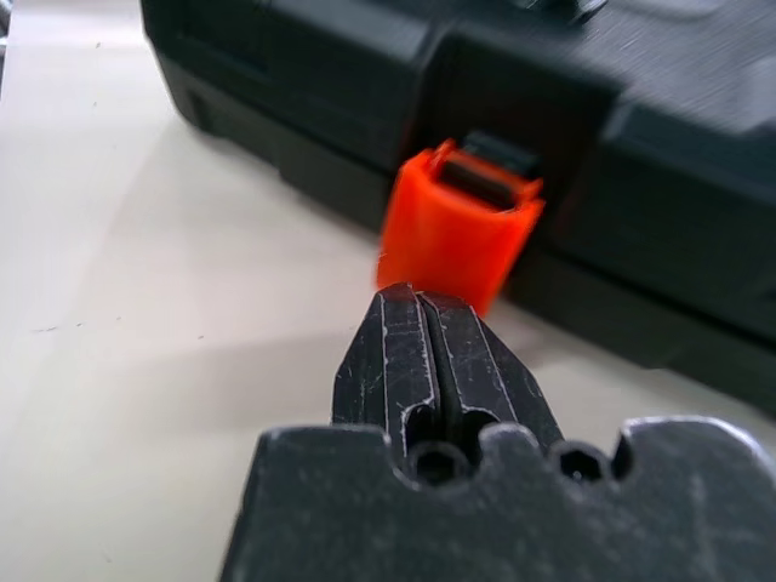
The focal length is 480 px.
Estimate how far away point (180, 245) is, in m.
0.140
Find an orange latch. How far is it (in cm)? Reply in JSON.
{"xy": [461, 224], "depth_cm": 10.0}
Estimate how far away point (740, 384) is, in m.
0.120
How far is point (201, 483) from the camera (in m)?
0.101
